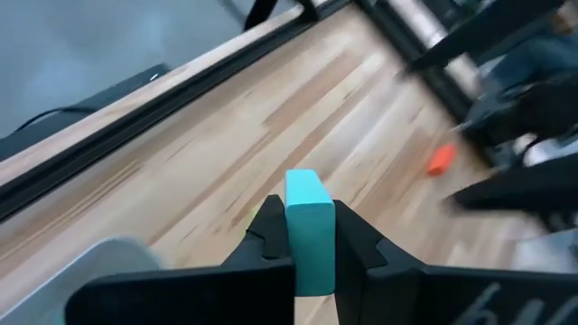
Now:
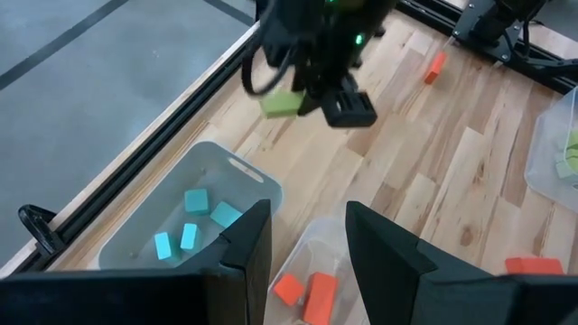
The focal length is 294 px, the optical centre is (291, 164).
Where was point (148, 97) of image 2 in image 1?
[72, 46]
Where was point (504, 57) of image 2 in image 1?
[503, 166]
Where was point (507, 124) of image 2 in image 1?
[492, 243]
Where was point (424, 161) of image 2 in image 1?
hidden
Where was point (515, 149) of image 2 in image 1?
hidden
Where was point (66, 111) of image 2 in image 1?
out of view
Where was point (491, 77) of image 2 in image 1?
hidden
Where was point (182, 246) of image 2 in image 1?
out of view
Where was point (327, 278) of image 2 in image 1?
out of view
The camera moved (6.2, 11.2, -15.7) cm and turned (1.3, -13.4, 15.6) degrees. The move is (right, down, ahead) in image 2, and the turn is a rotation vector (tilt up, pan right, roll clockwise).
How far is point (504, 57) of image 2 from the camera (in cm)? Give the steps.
Match in image 1: (503, 166)
Lens distortion: small
Corrected for the turn = (503, 166) rotated by (-1.3, 13.4, -15.6) degrees = (621, 93)
Shift in x = 621 - 504 = 117 px
Pixels from centre = 621 - 291 = 330 px
Depth = (focal length × move right - pixels from centre × move ahead) / shift = (294 × 6.2 - 330 × (-15.7)) / 117 = (1822.8 - (-5181)) / 117 = 7003.8 / 117 = 59.9 cm
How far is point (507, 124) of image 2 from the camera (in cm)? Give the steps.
Match in image 1: (492, 243)
Lens distortion: small
Corrected for the turn = (492, 243) rotated by (-1.3, 13.4, -15.6) degrees = (636, 188)
Shift in x = 636 - 507 = 129 px
Pixels from centre = 636 - 291 = 345 px
Depth = (focal length × move right - pixels from centre × move ahead) / shift = (294 × 6.2 - 345 × (-15.7)) / 129 = (1822.8 - (-5416.5)) / 129 = 7239.3 / 129 = 56.1 cm
